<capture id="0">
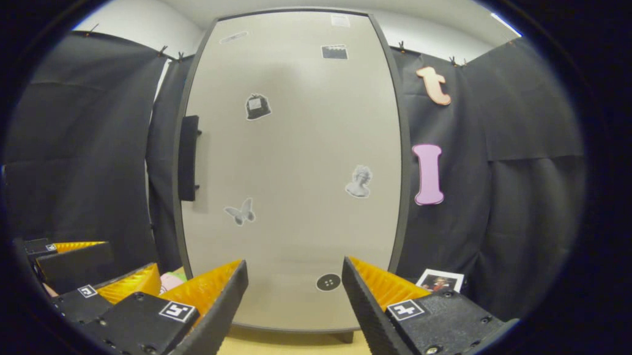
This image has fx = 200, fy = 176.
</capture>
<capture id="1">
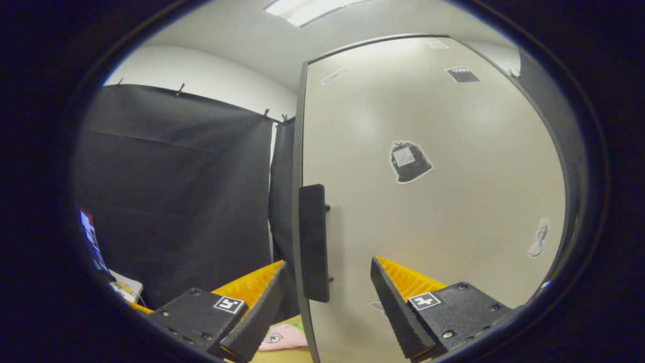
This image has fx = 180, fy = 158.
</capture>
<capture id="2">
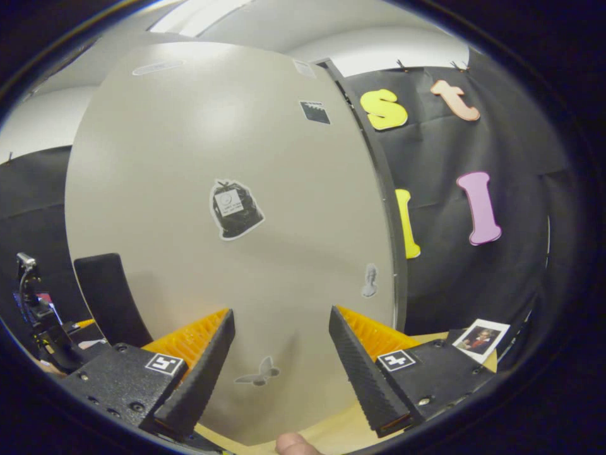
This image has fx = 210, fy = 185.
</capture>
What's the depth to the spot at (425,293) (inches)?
I'd say 23.1 inches.
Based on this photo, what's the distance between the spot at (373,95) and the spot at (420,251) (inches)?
Straight line: 32.0 inches.
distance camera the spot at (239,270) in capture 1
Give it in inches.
I'd estimate 34.7 inches.
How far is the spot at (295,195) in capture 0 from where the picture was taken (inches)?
The depth is 10.8 inches.
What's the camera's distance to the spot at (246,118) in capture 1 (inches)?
About 43.7 inches.
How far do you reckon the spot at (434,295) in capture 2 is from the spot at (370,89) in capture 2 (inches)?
Best guess: 41.2 inches.
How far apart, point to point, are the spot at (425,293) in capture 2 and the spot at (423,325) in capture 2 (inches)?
I get 5.8 inches.
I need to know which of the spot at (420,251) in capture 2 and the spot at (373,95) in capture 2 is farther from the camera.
The spot at (373,95) in capture 2.
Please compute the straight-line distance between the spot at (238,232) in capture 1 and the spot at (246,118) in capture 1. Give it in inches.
Estimated: 35.8 inches.
